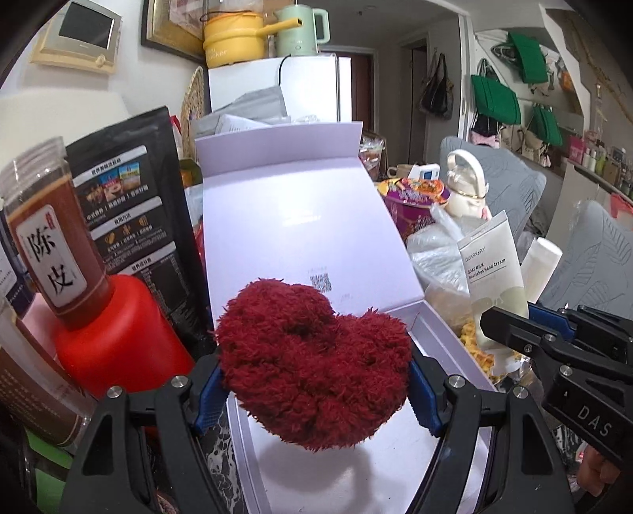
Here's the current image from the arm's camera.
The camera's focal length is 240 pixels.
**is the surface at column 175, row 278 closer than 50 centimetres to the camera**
Yes

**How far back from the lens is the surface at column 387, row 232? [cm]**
27.9

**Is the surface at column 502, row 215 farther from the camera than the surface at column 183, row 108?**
No

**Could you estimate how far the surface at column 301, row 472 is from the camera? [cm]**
15.9

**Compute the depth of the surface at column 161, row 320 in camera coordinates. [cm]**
15.6

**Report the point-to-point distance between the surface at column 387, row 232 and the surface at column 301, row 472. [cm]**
27.3

